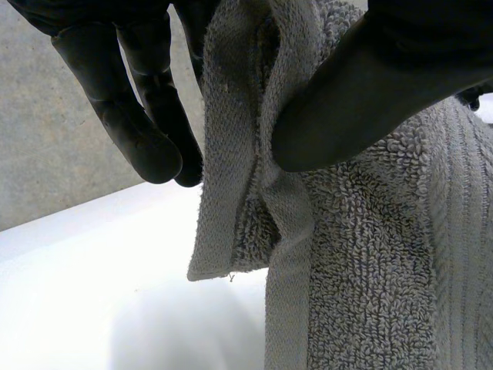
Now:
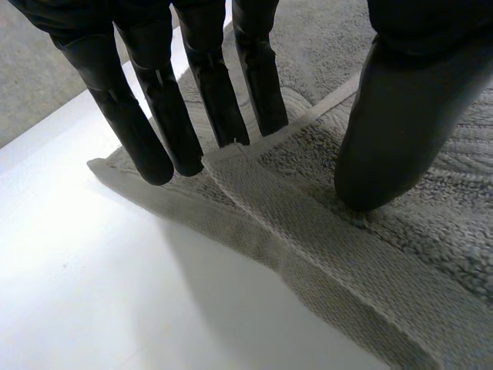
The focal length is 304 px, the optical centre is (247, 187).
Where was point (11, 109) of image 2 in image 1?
[22, 203]
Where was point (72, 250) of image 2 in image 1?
out of view
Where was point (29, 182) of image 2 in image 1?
[10, 285]
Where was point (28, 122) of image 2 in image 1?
[31, 215]
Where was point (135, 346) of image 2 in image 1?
out of view
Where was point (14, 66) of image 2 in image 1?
[42, 170]
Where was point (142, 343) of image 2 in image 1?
out of view
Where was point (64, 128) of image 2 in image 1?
[62, 235]
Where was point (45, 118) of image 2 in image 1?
[47, 215]
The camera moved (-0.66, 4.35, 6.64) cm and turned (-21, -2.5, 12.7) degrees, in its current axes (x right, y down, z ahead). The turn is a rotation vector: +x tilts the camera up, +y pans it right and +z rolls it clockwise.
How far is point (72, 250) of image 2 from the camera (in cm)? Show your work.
Match in image 1: out of view, so can't triangulate
Depth ≈ 21.2 cm
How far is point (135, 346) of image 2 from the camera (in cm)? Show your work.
Match in image 1: out of view, so can't triangulate
Depth ≈ 14.0 cm
